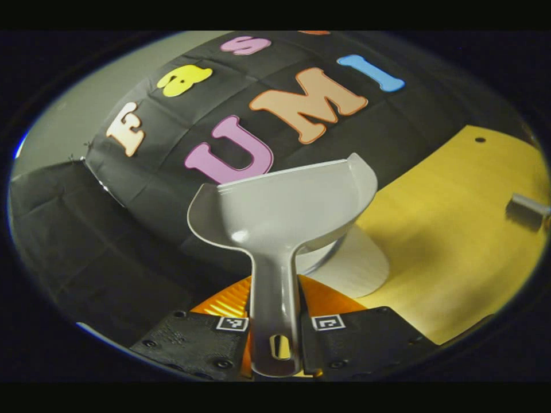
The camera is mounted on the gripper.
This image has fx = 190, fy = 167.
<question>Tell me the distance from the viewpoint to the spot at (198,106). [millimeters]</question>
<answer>456 mm</answer>
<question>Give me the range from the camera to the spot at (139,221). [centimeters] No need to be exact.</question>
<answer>67 cm</answer>
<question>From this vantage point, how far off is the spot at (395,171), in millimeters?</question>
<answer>575 mm</answer>
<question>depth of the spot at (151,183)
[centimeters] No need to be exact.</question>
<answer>59 cm</answer>
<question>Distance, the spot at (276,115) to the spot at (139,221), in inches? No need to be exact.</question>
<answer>30 in</answer>
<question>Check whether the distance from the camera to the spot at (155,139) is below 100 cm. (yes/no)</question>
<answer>yes</answer>
